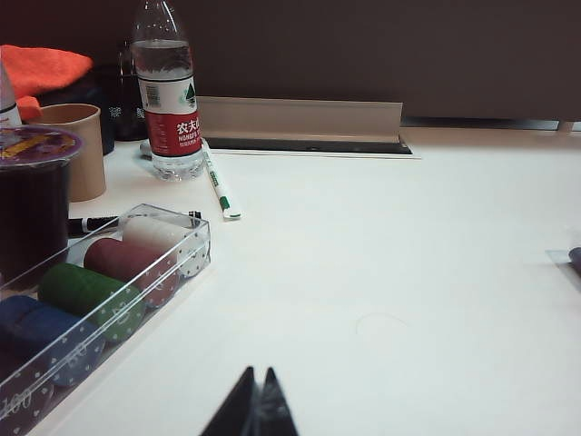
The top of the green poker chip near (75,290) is 4 centimeters above the tabletop.
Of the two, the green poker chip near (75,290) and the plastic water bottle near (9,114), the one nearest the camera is the green poker chip.
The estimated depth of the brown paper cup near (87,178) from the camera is 46 centimeters.
